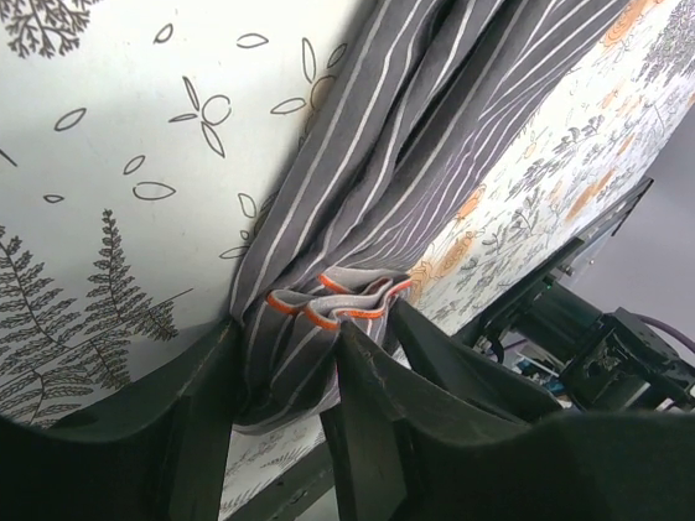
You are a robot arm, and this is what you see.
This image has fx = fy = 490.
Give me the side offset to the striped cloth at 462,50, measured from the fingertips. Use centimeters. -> right by 4.6 cm
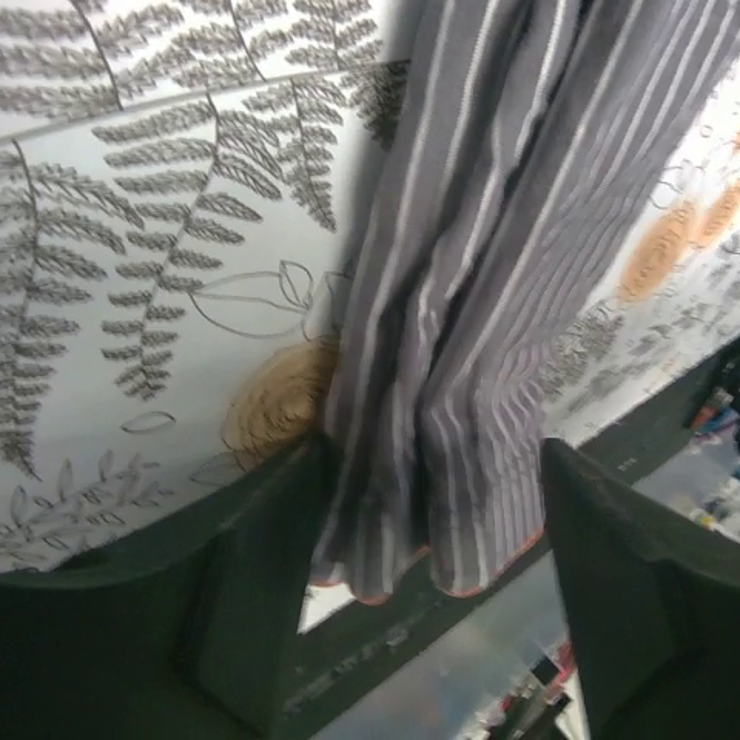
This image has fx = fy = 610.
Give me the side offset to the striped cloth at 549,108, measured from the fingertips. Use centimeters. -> right by 2.2 cm
